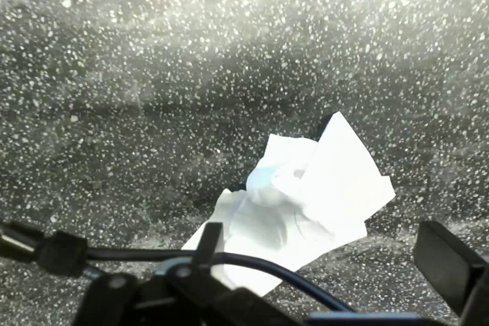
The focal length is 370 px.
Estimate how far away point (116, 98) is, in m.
0.251
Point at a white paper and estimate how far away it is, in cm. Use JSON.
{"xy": [317, 186], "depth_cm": 25.9}
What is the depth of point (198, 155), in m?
0.267
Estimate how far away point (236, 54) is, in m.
0.244
